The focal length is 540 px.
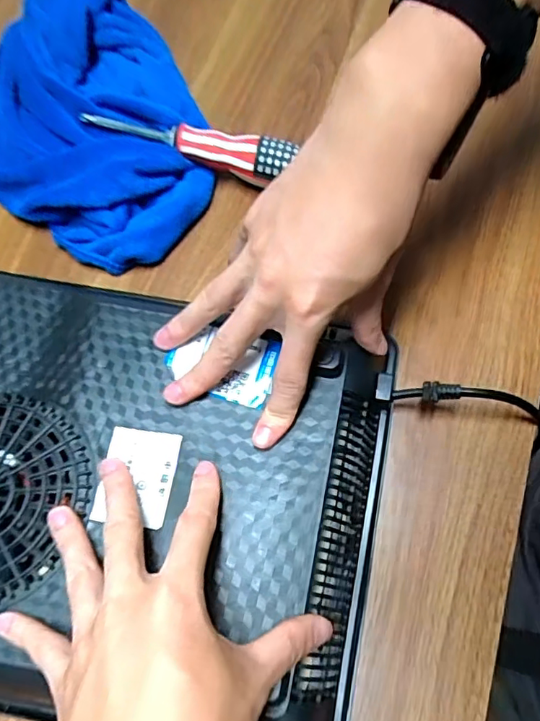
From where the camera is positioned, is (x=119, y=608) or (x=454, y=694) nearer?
(x=119, y=608)

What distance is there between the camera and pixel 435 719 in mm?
284

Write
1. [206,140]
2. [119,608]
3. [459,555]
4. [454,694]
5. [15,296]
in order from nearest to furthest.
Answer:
[119,608] < [454,694] < [459,555] < [15,296] < [206,140]

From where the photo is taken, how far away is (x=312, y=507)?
294 mm

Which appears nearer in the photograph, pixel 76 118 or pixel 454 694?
pixel 454 694

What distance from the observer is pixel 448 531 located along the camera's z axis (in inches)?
12.97

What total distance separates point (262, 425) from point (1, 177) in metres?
0.31

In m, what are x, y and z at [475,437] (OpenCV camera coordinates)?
(0.140, 0.053, 0.353)

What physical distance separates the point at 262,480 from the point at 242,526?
2.8 centimetres

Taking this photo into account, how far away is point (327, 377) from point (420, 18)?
0.588ft

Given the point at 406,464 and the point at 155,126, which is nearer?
the point at 406,464

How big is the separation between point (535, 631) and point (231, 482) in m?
0.29

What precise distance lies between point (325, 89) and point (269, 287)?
1.064 feet

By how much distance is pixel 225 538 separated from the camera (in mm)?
290

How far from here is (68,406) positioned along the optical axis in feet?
1.09

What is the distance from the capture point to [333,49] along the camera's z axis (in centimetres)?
53.3

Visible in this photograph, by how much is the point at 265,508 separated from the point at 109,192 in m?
0.27

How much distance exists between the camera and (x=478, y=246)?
1.375 feet

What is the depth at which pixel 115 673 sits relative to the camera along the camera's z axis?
19.9 cm

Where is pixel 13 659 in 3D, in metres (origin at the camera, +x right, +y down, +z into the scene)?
(-0.131, 0.153, 0.271)

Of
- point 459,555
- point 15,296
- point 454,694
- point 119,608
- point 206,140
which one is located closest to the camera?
point 119,608

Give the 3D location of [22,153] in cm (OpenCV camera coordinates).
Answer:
(-19.3, -15.9, 45.7)

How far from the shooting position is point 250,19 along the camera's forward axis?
54.1cm
